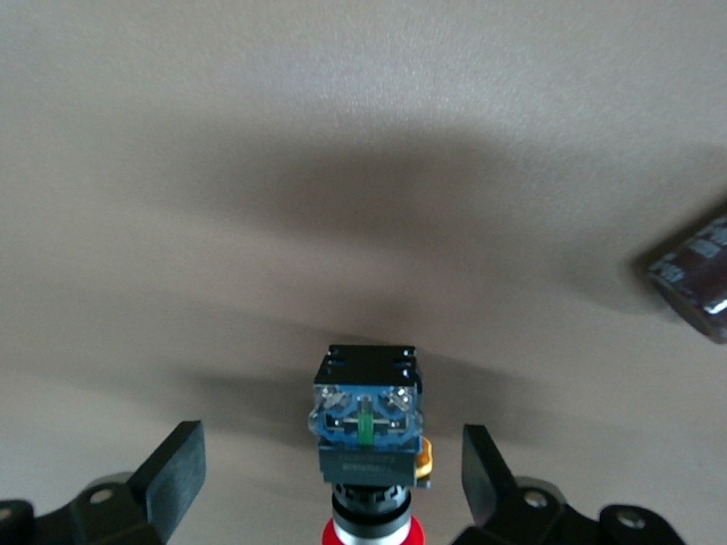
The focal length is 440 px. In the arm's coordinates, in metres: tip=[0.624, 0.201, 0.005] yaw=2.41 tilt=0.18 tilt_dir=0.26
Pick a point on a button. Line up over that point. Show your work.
Button: pixel (366, 426)
Spot straight below the gripper: (337, 434)
Offset right in the picture ≈ 0.013 m
Offset up in the picture ≈ 0.018 m
Picture right, in the arm's axes = (cos(yaw), sin(yaw)) = (cos(2.41), sin(2.41)) = (-0.744, 0.668)
Picture up, in the arm's axes = (-sin(yaw), cos(yaw)) = (-0.668, -0.744)
Move = offset right * picture right + offset up * picture up = 0.013 * (-0.744, 0.668) + 0.018 * (-0.668, -0.744) = (-0.022, -0.005) m
Goal = tip + move = (0.624, 0.201) + (-0.022, -0.005) = (0.602, 0.196) m
Distance to move = sqrt((-0.022)^2 + (-0.005)^2) = 0.023 m
Lined up to begin with (within 0.02 m)? 0.023 >= 0.02, so no
